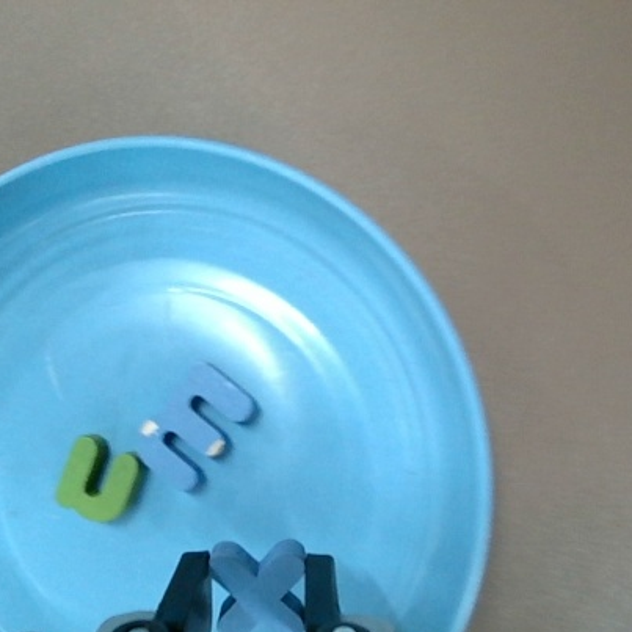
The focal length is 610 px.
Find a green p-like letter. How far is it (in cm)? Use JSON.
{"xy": [77, 493], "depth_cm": 19.3}
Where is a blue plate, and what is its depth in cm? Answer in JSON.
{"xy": [43, 320], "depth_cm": 19.7}
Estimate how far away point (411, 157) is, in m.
0.189
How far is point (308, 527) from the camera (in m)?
0.186
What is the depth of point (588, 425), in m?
0.181
